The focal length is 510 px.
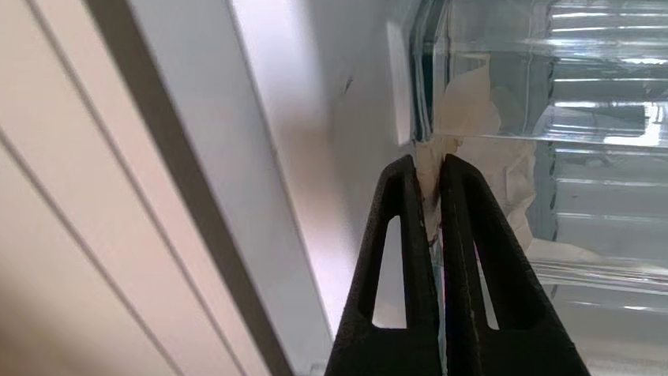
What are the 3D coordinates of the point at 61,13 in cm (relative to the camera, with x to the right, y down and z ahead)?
(-8.4, -5.4, 16.6)

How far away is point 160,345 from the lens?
33.1cm

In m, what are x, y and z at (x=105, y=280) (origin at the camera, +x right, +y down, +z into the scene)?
(-0.122, 0.049, 0.286)

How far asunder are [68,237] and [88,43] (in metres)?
0.127

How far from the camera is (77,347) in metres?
0.366

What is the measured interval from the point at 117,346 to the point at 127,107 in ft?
0.725

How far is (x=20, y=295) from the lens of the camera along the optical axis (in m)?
0.324

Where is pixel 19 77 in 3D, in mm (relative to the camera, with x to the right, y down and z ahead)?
(-111, -39, 192)

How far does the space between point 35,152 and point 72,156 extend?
0.017 m

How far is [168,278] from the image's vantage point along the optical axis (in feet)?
0.873

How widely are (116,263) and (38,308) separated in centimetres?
10.2

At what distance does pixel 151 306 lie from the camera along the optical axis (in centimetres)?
29.6

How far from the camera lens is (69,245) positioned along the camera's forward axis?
0.269 meters

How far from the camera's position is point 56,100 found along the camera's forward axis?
0.196 m

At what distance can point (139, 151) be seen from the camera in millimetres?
203

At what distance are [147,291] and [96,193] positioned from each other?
0.243ft

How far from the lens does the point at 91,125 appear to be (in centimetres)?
19.9
